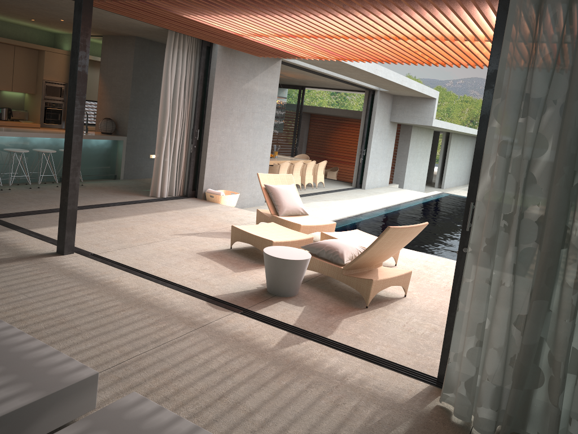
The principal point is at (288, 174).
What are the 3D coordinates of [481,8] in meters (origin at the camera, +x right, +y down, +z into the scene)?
(1.60, -1.39, 4.16)

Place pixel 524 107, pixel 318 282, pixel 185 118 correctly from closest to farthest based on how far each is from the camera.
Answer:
1. pixel 524 107
2. pixel 318 282
3. pixel 185 118

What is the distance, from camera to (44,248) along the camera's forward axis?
5.26 metres

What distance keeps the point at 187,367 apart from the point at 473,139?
30.6 m

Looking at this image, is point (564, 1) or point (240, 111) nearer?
point (564, 1)

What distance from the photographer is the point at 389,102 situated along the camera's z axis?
17179mm

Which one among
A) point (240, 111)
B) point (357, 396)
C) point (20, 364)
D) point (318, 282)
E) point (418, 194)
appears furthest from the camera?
point (418, 194)

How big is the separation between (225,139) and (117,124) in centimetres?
254

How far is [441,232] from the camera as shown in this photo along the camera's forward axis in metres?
10.7

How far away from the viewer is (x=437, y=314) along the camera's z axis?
4.81 m

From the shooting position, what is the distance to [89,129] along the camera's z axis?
11927 mm

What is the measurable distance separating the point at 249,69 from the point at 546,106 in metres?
7.70

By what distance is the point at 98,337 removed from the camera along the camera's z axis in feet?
11.4

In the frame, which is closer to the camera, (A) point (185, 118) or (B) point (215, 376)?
(B) point (215, 376)

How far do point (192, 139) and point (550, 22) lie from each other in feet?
23.8

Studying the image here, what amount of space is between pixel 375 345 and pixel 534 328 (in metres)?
1.46

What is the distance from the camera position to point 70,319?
146 inches

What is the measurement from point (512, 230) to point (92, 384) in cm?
240

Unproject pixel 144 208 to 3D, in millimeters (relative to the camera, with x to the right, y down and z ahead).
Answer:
(-2295, 536, 7938)

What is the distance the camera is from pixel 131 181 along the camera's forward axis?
10294mm

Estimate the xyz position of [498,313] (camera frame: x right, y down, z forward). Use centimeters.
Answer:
(119, 79, 284)

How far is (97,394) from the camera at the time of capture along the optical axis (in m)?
2.81

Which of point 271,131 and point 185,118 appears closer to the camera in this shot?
point 185,118
